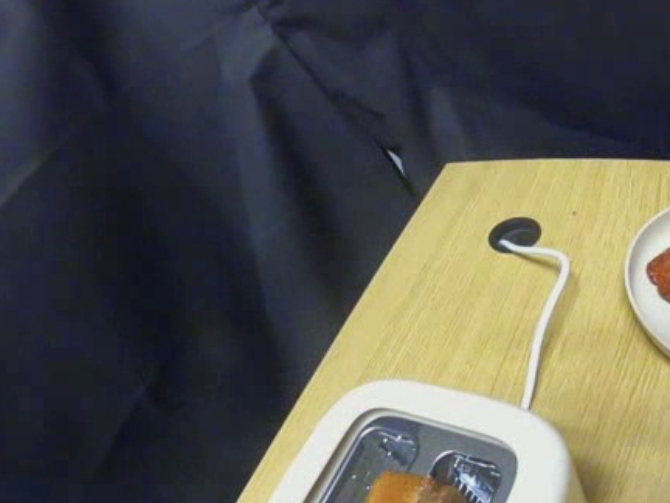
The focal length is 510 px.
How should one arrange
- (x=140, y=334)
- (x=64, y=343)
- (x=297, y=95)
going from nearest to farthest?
1. (x=64, y=343)
2. (x=140, y=334)
3. (x=297, y=95)

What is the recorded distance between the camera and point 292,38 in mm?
830

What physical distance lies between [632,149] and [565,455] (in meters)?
0.64

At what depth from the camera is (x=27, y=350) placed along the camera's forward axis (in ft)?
2.02

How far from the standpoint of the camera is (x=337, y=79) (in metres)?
0.87

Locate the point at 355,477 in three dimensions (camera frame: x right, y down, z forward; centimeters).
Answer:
(0.8, 11.1, 20.0)

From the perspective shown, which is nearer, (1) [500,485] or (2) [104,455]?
(1) [500,485]

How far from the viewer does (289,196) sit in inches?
35.10

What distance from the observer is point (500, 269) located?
1.590 ft

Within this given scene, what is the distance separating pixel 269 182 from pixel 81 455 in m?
0.59

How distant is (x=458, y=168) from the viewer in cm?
67.3

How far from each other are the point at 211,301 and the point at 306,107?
42.2 cm

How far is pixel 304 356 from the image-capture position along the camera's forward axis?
3.078ft

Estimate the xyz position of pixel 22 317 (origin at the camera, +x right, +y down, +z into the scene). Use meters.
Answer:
(-0.441, 0.077, 0.618)

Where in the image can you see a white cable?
[548,309]

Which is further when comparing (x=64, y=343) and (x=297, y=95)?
(x=297, y=95)

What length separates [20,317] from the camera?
24.28 inches

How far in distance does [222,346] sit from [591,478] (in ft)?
2.21
